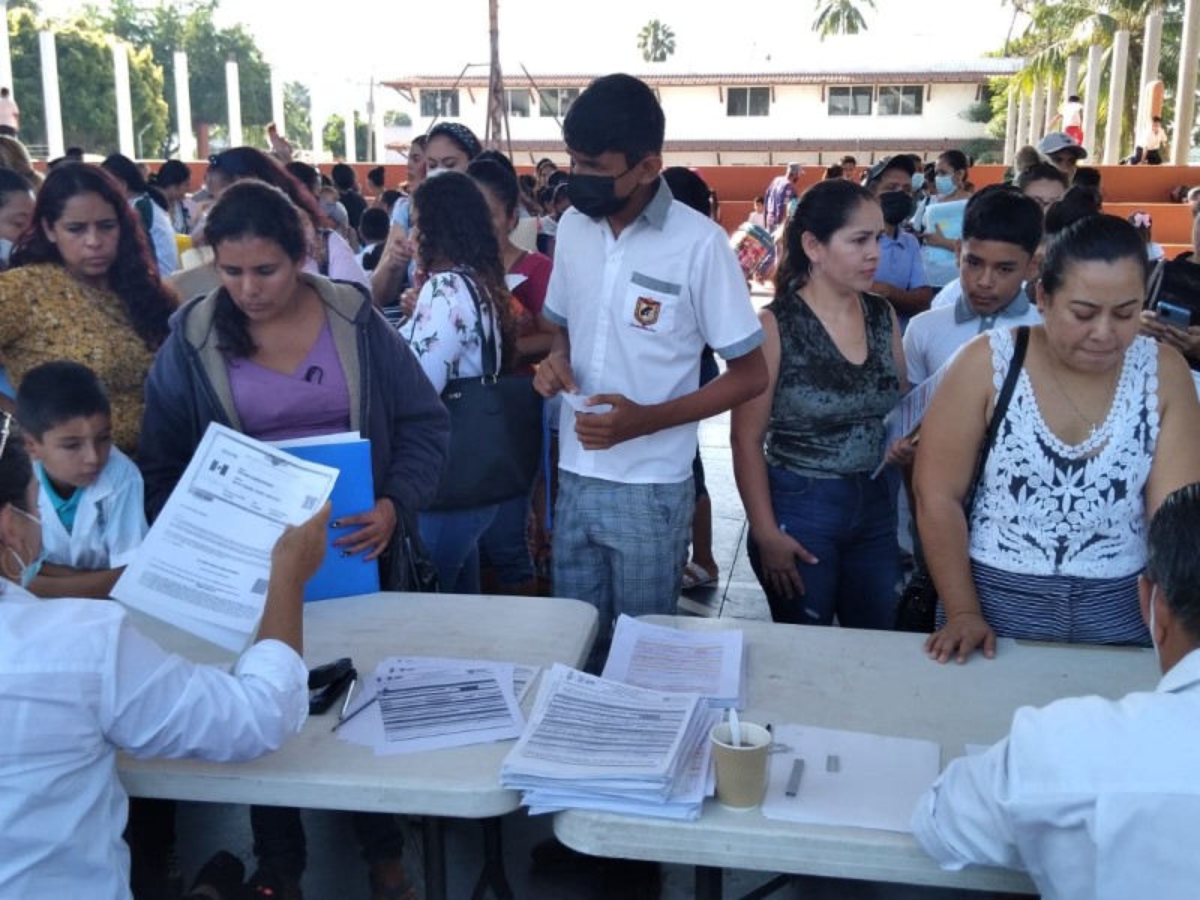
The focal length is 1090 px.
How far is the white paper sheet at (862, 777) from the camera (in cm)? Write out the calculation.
Edge pixels: (769, 760), (936, 780)
Real span ≈ 23.8 cm
Apparent span = √((936 − 769)² + (780 − 760)²) = 168 px
Distance from the camera = focal length × real span ÷ apparent span = 1090 × 23.8 ÷ 168 = 154.4 cm
